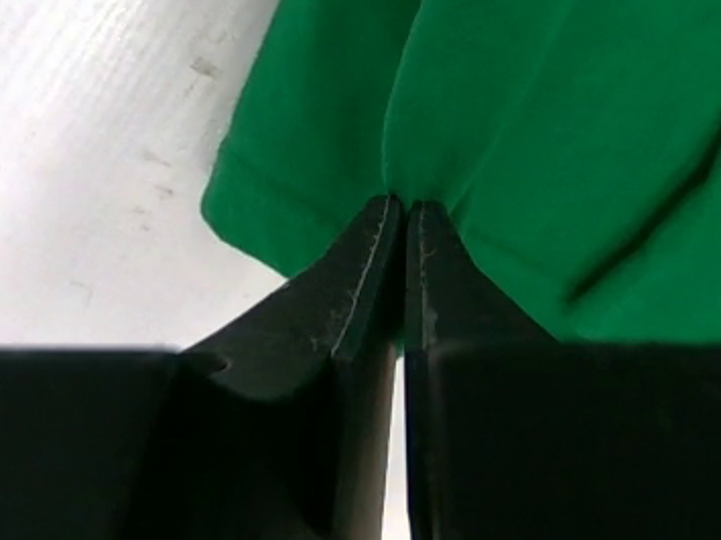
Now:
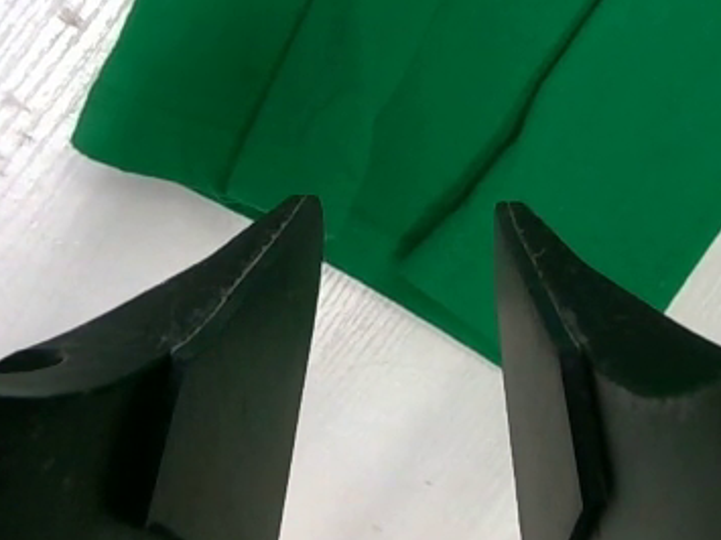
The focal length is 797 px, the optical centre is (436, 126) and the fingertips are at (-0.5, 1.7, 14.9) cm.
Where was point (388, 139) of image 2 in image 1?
[556, 182]
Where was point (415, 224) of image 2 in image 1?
[581, 268]
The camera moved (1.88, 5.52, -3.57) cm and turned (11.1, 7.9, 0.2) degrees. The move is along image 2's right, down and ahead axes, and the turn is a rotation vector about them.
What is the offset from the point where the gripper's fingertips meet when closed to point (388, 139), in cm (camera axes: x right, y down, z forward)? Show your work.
In image 1: (556, 182)
Lens distortion: small
Corrected for the turn = (556, 182) rotated by (-11.1, -7.9, -0.2) degrees = (447, 340)
Disparity in y = 340 - 139 = 201 px
Pixels from centre = 340 - 126 = 214 px
Depth = (focal length * move down - pixels from centre * move ahead) / disparity = (797 * 5.52 - 214 * (-3.57)) / 201 = (4399.44 - (-763.98)) / 201 = 5163.42 / 201 = 25.7 cm
Right of the camera = (x - centre x) * depth / focal length = (388 - 436) * 25.7 / 797 = -1.5 cm
Down from the camera = (y - centre y) * depth / focal length = (139 - 126) * 25.7 / 797 = 0.4 cm
From the fingertips = (right, down, depth) - fingertips = (-1.5, 0.4, 25.7) - (-0.5, 1.7, 14.9) = (-1.0, -1.3, 10.8) cm
Would the fingertips close on that exact spot? no
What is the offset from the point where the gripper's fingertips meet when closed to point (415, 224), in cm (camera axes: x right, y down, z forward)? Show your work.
In image 1: (581, 268)
Lens distortion: small
Corrected for the turn = (581, 268) rotated by (-11.1, -7.9, -0.2) degrees = (475, 431)
Disparity in y = 431 - 224 = 207 px
Pixels from centre = 431 - 126 = 305 px
Depth = (focal length * move down - pixels from centre * move ahead) / disparity = (797 * 5.52 - 305 * (-3.57)) / 207 = (4399.44 - (-1088.85)) / 207 = 5488.29 / 207 = 26.5 cm
Right of the camera = (x - centre x) * depth / focal length = (415 - 436) * 26.5 / 797 = -0.7 cm
Down from the camera = (y - centre y) * depth / focal length = (224 - 126) * 26.5 / 797 = 3.3 cm
From the fingertips = (right, down, depth) - fingertips = (-0.7, 3.3, 26.5) - (-0.5, 1.7, 14.9) = (-0.2, 1.6, 11.6) cm
Would the fingertips close on that exact spot? no
